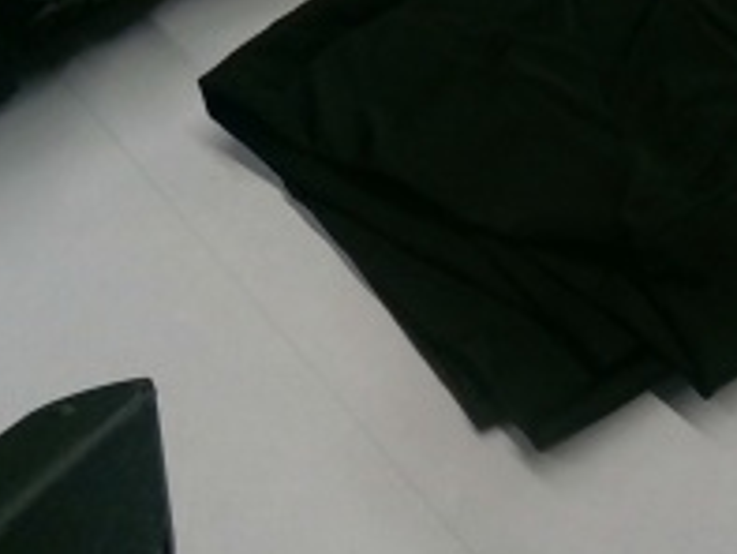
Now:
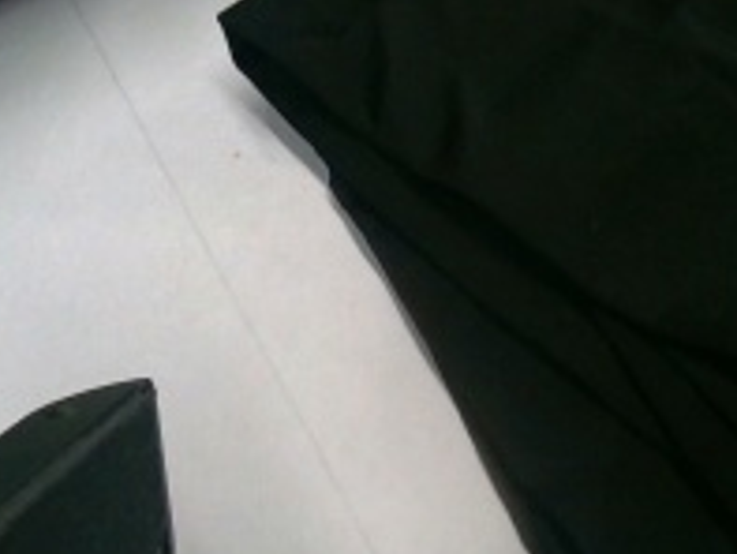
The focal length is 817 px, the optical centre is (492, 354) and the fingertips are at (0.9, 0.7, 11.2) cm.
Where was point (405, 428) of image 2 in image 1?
[353, 325]
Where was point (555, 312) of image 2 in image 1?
[446, 237]
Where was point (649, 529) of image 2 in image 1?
[518, 349]
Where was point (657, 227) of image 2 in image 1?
[506, 178]
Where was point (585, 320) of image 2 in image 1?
[466, 239]
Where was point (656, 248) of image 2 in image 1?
[506, 190]
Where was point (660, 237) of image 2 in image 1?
[508, 184]
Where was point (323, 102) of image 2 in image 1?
[276, 132]
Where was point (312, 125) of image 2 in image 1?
[268, 149]
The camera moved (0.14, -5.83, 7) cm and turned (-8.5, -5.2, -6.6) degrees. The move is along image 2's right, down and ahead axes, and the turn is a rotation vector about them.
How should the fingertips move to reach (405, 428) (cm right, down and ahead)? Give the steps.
In image 1: (353, 325)
Lens distortion: small
Without the rotation = (353, 325) rotated by (8.5, 5.2, 6.6) degrees = (438, 192)
Disparity in y = 192 - 428 = -236 px
Pixels from centre = 192 - 354 = -162 px
Depth = (focal length * move down - pixels from centre * move ahead) / disparity = (817 * (-5.83) - (-162) * 7) / (-236) = (-4763.11 - (-1134)) / (-236) = -3629.11 / (-236) = 15.4 cm
Right of the camera = (x - centre x) * depth / focal length = (405 - 492) * 15.4 / 817 = -1.6 cm
Down from the camera = (y - centre y) * depth / focal length = (428 - 354) * 15.4 / 817 = 1.4 cm
Offset = (right, down, depth) - fingertips = (-1.6, 1.4, 15.4) - (0.9, 0.7, 11.2) = (-2.5, 0.7, 4.2) cm
Between the fingers? no
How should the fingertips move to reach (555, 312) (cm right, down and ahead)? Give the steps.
In image 1: (446, 237)
Lens distortion: small
Without the rotation = (446, 237) rotated by (8.5, 5.2, 6.6) degrees = (541, 110)
Disparity in y = 110 - 312 = -202 px
Pixels from centre = 110 - 354 = -244 px
Depth = (focal length * move down - pixels from centre * move ahead) / disparity = (817 * (-5.83) - (-244) * 7) / (-202) = (-4763.11 - (-1708)) / (-202) = -3055.11 / (-202) = 15.1 cm
Right of the camera = (x - centre x) * depth / focal length = (555 - 492) * 15.1 / 817 = 1.2 cm
Down from the camera = (y - centre y) * depth / focal length = (312 - 354) * 15.1 / 817 = -0.8 cm
Offset = (right, down, depth) - fingertips = (1.2, -0.8, 15.1) - (0.9, 0.7, 11.2) = (0.3, -1.5, 3.9) cm
Between the fingers? no
